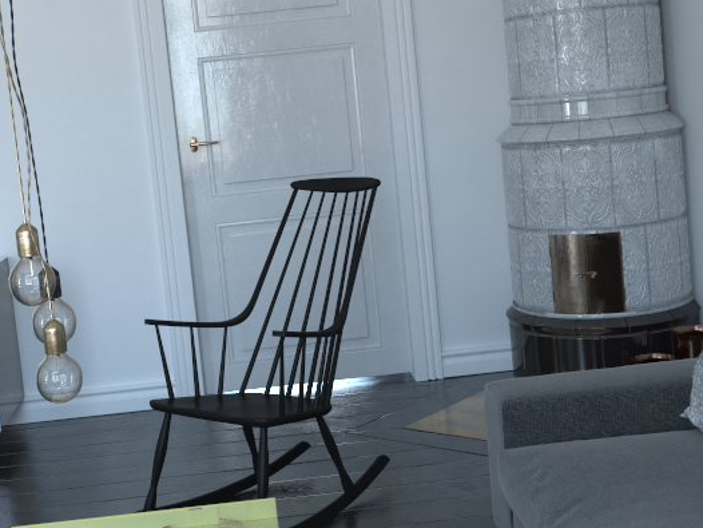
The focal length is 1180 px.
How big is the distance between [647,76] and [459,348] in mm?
1442

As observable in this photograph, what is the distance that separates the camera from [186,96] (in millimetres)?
5001

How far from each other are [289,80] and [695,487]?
9.55 ft

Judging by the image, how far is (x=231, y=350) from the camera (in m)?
5.18

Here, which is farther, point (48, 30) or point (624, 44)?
point (48, 30)

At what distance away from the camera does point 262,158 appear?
5.07 m

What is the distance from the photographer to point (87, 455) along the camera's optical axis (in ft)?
14.8

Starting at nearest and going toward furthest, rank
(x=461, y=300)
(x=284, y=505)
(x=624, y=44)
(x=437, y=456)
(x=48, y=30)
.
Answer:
(x=284, y=505) → (x=437, y=456) → (x=624, y=44) → (x=48, y=30) → (x=461, y=300)

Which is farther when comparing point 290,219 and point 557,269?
point 290,219

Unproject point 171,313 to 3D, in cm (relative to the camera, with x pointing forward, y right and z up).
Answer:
(505, -78, -21)

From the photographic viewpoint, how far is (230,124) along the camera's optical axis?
198 inches

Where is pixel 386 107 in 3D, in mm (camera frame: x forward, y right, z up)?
(5098, 152, 680)

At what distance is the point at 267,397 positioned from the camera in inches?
151

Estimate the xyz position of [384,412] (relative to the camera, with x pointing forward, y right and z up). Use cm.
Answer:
(477, 13, -59)

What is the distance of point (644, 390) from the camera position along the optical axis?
3.07 metres

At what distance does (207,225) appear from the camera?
5.09m

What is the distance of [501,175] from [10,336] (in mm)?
5426

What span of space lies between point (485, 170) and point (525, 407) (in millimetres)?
2225

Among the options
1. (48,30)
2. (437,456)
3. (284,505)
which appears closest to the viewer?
(284,505)

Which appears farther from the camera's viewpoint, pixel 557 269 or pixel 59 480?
pixel 557 269

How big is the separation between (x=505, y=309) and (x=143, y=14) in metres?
2.02

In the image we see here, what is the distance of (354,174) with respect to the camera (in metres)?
5.13

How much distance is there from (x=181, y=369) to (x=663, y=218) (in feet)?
6.86
